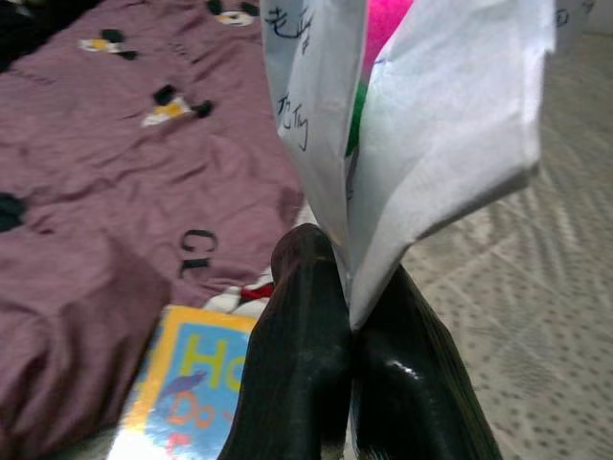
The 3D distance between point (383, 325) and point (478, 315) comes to 43.0 cm.
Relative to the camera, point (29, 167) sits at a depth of 54.9 cm.
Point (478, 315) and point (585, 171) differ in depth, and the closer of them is point (478, 315).
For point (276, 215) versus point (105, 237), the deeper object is point (276, 215).
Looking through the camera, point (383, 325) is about 6.1 cm away.
